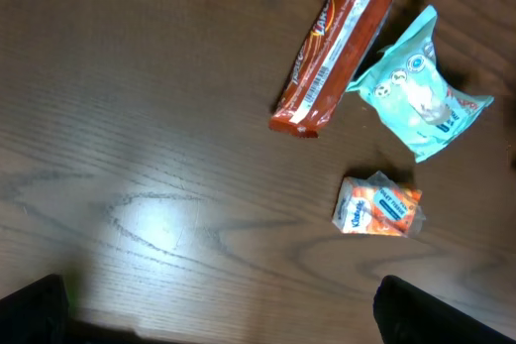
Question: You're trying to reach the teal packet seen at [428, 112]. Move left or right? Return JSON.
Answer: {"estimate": "right"}

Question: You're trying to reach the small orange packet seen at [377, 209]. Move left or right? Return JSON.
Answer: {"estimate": "right"}

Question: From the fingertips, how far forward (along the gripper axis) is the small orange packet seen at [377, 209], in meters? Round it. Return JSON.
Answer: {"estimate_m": 0.20}

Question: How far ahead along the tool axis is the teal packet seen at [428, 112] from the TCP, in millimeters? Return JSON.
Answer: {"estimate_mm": 196}

